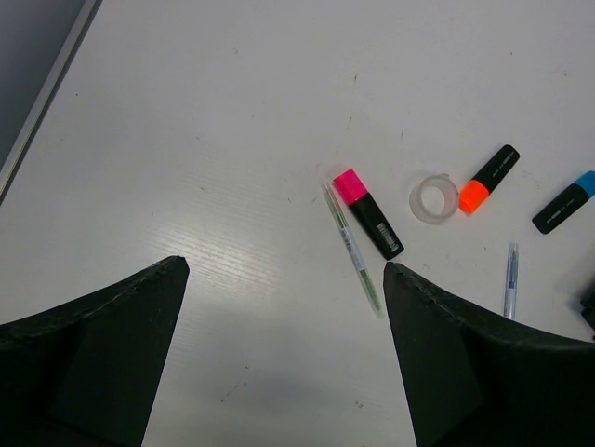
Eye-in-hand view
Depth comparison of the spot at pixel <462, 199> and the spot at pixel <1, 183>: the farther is the spot at pixel <462, 199>.
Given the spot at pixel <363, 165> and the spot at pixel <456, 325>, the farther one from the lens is the spot at pixel <363, 165>.
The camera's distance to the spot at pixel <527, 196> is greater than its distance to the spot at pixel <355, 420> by 8.0 cm.
